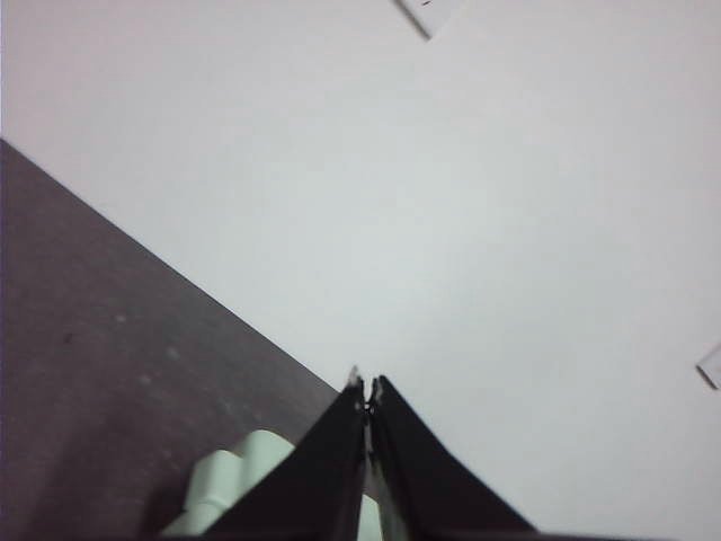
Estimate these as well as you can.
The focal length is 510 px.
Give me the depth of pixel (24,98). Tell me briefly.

Its depth is about 61.2 cm.

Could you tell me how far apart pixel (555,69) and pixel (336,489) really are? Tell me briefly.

They're about 76.1 cm apart.

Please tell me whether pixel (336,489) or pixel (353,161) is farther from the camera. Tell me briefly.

Pixel (353,161), I'd say.

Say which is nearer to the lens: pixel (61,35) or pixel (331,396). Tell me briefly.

That's pixel (61,35).

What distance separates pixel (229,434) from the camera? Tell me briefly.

It's 51.3 cm away.

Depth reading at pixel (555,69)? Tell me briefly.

Approximately 71.7 cm.

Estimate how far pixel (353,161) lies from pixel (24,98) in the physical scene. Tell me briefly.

Best guess: 40.6 cm.

